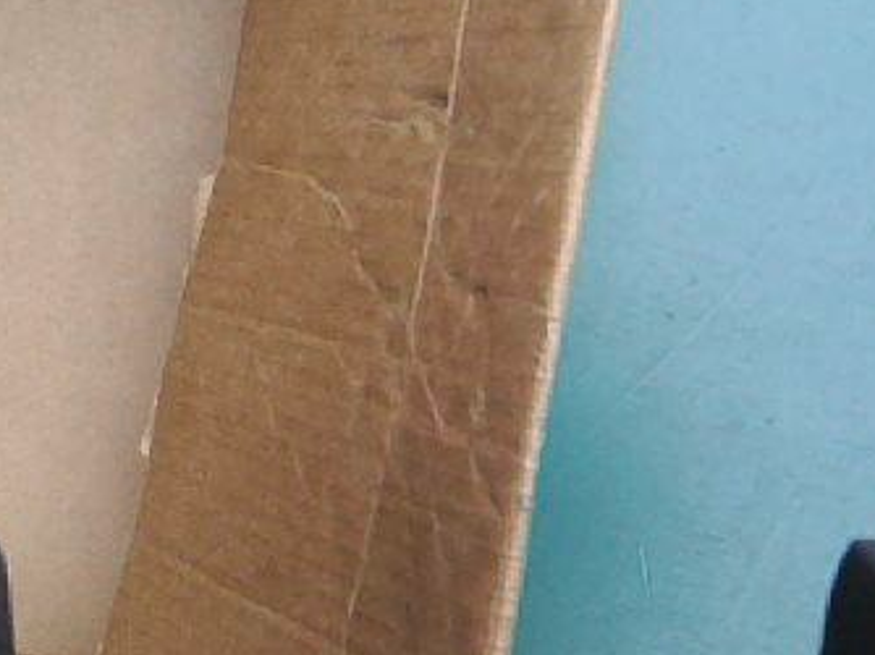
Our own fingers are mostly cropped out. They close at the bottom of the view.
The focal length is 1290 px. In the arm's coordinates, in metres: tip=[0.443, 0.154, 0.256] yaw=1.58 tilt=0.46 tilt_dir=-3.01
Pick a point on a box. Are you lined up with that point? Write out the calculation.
Box: at (82, 134)
Going straight down, the gripper lands at: (450, 502)
Error right in the picture ≈ -0.085 m
Error up in the picture ≈ 0.082 m
Picture right, in the arm's axes = (cos(yaw), sin(yaw)) = (cos(1.58), sin(1.58)) = (-0.009, 1.000)
Picture up, in the arm's axes = (-sin(yaw), cos(yaw)) = (-1.000, -0.009)
Move = error right · picture right + error up · picture up = -0.085 · (-0.009, 1.000) + 0.082 · (-1.000, -0.009) = (-0.081, -0.086) m
Goal = tip + move = (0.443, 0.154) + (-0.081, -0.086) = (0.362, 0.068) m
Distance to move = √((-0.081)² + (-0.086)²) = 0.118 m
Lined up (within 0.02 m)? 0.118 ≥ 0.02, so no
